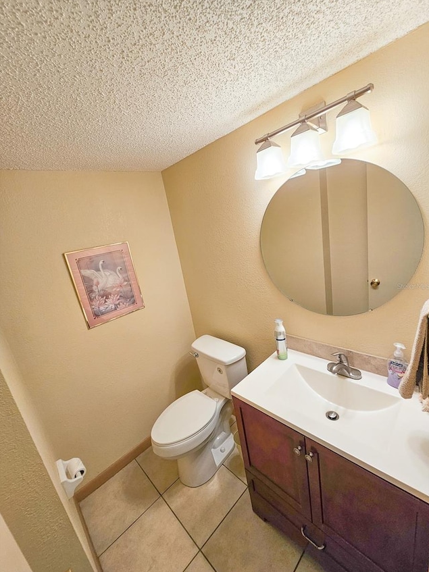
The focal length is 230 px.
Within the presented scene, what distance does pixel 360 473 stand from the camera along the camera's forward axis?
756 millimetres

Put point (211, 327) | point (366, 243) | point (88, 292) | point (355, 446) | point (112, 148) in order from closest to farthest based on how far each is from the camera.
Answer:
1. point (355, 446)
2. point (366, 243)
3. point (112, 148)
4. point (88, 292)
5. point (211, 327)

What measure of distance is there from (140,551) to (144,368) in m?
1.00

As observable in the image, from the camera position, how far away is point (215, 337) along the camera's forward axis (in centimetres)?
188

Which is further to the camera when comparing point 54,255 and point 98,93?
point 54,255

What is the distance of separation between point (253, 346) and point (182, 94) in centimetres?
142

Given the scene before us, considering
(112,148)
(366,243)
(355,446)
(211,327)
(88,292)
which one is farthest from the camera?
(211,327)

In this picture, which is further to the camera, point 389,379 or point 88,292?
point 88,292

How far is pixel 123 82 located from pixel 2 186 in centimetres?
96

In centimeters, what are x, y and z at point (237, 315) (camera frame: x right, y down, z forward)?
(16, 21, 165)

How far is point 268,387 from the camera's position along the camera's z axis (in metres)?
1.12

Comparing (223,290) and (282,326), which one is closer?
(282,326)

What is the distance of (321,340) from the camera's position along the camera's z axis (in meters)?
1.25

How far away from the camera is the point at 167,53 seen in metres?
0.67

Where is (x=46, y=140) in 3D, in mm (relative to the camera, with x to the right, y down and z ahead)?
(-745, -643, 1025)

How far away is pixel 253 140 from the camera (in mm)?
1219

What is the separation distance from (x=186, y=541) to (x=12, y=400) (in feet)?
4.57

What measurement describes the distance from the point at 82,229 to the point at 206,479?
1858 mm

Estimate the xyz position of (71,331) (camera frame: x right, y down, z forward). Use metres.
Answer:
(-0.92, 0.30, 1.49)

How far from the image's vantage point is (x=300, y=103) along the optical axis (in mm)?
1029

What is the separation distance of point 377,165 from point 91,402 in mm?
2089

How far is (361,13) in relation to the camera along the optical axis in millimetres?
653

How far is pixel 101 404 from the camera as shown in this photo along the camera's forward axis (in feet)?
5.43
